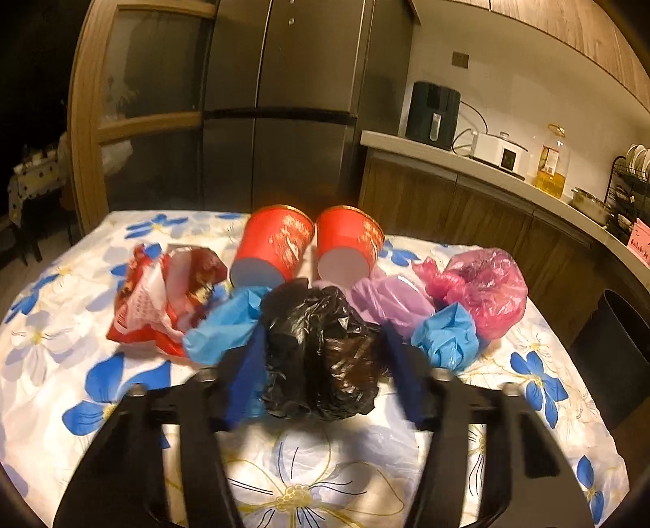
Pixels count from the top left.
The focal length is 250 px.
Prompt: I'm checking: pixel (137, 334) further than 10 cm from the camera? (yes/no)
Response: yes

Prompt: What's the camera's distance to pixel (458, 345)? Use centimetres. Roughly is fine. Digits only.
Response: 15

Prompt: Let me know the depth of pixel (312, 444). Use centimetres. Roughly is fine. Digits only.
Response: 12

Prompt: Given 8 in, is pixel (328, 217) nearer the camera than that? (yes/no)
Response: no

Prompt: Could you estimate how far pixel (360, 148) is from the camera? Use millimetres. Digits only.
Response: 791

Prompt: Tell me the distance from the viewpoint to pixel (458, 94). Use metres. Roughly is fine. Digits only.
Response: 0.80

